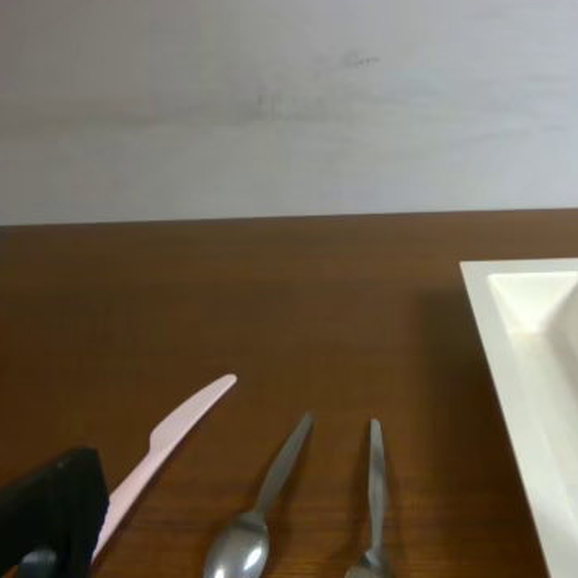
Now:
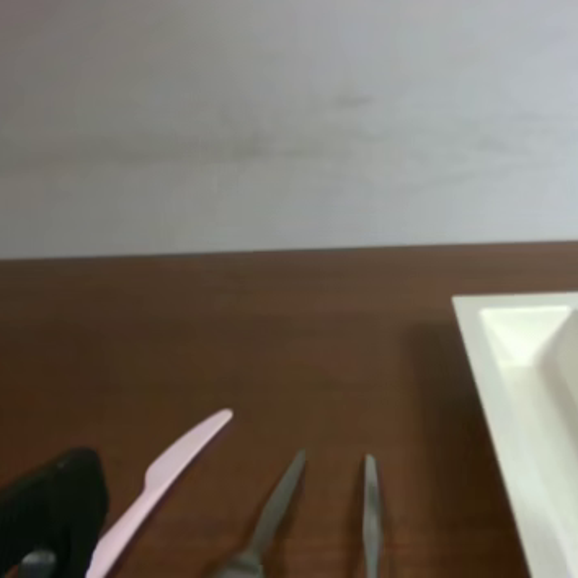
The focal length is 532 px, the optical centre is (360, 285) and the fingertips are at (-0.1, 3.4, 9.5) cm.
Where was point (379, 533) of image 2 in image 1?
[384, 496]
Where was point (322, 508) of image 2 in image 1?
[327, 470]
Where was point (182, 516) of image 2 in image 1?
[187, 477]
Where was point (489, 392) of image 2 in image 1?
[497, 359]
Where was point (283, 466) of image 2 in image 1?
[288, 429]
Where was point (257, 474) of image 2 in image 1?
[261, 437]
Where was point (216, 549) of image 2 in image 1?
[221, 509]
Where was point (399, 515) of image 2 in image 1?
[404, 477]
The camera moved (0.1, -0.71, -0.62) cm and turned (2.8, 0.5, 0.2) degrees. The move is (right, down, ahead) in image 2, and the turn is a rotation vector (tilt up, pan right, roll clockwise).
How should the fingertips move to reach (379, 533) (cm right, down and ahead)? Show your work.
Same point in image 1: (384, 496)
Lens distortion: small
Corrected for the turn = (384, 496) rotated by (-2.8, -0.5, -0.2) degrees = (381, 527)
Parallax in y = 527 - 533 = -6 px, too small to triangulate
Estimated depth ≈ 28.9 cm
Right of the camera = (x - centre x) · depth / focal length = (379 - 360) · 28.9 / 532 = 1.0 cm
Down from the camera = (y - centre y) · depth / focal length = (533 - 285) · 28.9 / 532 = 13.5 cm
From the fingertips = (right, down, depth) - fingertips = (1.0, 13.5, 28.9) - (-0.1, 3.4, 9.5) = (1.1, 10.1, 19.4) cm
Between the fingers? no
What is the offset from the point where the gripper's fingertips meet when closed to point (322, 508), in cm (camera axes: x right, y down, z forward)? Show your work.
Same point in image 1: (327, 470)
Lens distortion: small
Corrected for the turn = (327, 470) rotated by (-2.8, -0.5, -0.2) degrees = (322, 500)
Parallax in y = 500 - 508 = -8 px, too small to triangulate
Estimated depth ≈ 30.6 cm
Right of the camera = (x - centre x) · depth / focal length = (322 - 360) · 30.6 / 532 = -2.2 cm
Down from the camera = (y - centre y) · depth / focal length = (508 - 285) · 30.6 / 532 = 12.8 cm
From the fingertips = (right, down, depth) - fingertips = (-2.2, 12.8, 30.6) - (-0.1, 3.4, 9.5) = (-2.1, 9.4, 21.1) cm
Between the fingers? no
